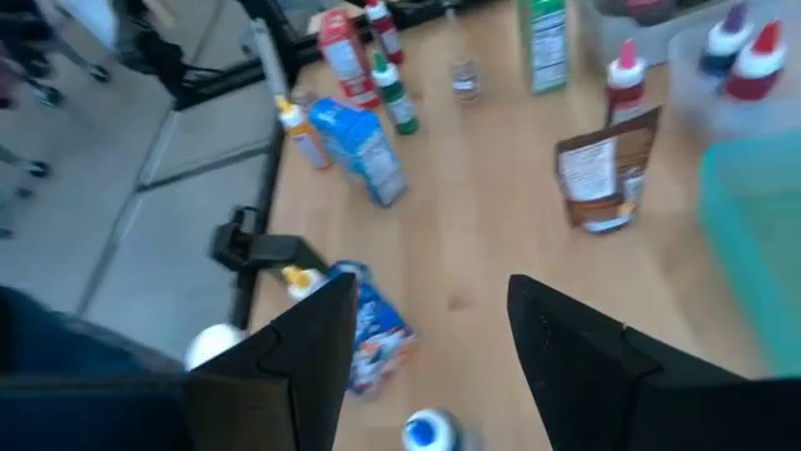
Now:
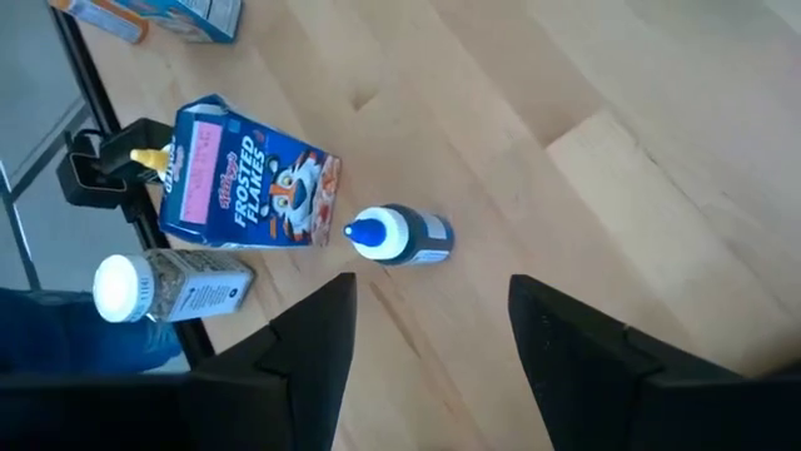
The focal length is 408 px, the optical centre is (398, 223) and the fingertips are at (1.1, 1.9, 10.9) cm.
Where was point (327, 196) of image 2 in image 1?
[395, 364]
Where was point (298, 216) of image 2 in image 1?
[367, 370]
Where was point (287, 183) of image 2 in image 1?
[373, 343]
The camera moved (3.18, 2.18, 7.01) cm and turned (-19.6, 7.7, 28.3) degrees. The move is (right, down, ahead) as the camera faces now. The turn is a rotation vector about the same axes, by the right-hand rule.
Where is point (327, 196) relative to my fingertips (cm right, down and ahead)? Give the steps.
Same point in image 1: (395, 364)
Lens distortion: small
Corrected for the turn = (395, 364) rotated by (19.6, -7.7, -28.3) degrees = (374, 223)
Shift in x = 374 - 327 = 47 px
Pixels from centre = 374 - 398 = -24 px
Depth = (focal length * move right - pixels from centre * move ahead) / shift = (408 * 3.18 - (-24) * 7.01) / 47 = (1297.44 - (-168.24)) / 47 = 1465.68 / 47 = 31.2 cm
Right of the camera = (x - centre x) * depth / focal length = (327 - 398) * 31.2 / 408 = -5.4 cm
Down from the camera = (y - centre y) * depth / focal length = (196 - 223) * 31.2 / 408 = -2.1 cm
Offset = (right, down, depth) - fingertips = (-5.4, -2.1, 31.2) - (1.1, 1.9, 10.9) = (-6.5, -4.0, 20.3) cm
If I closed now, would that point be between the fingertips? no
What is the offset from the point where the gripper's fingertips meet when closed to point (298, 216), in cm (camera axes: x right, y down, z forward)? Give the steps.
Same point in image 1: (367, 370)
Lens distortion: small
Corrected for the turn = (367, 370) rotated by (19.6, -7.7, -28.3) degrees = (354, 241)
Shift in x = 354 - 298 = 56 px
Pixels from centre = 354 - 398 = -44 px
Depth = (focal length * move right - pixels from centre * move ahead) / shift = (408 * 3.18 - (-44) * 7.01) / 56 = (1297.44 - (-308.44)) / 56 = 1605.88 / 56 = 28.7 cm
Right of the camera = (x - centre x) * depth / focal length = (298 - 398) * 28.7 / 408 = -7.0 cm
Down from the camera = (y - centre y) * depth / focal length = (216 - 223) * 28.7 / 408 = -0.5 cm
Offset = (right, down, depth) - fingertips = (-7.0, -0.5, 28.7) - (1.1, 1.9, 10.9) = (-8.1, -2.4, 17.8) cm
If I closed now, would that point be between the fingertips? no
